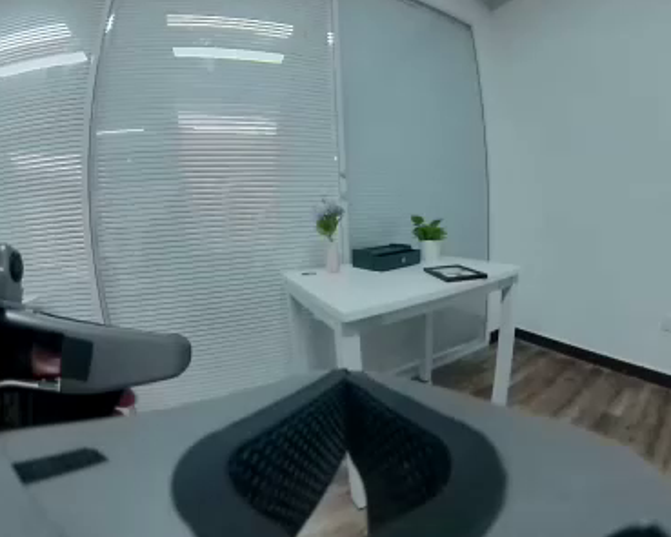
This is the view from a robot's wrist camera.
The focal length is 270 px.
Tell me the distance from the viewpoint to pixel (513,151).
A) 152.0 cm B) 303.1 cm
A
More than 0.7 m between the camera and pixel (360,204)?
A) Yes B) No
A
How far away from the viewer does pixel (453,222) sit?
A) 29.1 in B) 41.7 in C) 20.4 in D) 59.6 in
D
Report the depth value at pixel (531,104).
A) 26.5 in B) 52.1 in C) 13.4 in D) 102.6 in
B
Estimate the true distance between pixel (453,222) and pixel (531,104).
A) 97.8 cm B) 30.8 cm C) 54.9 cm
A
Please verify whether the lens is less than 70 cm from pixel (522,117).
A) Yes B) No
B
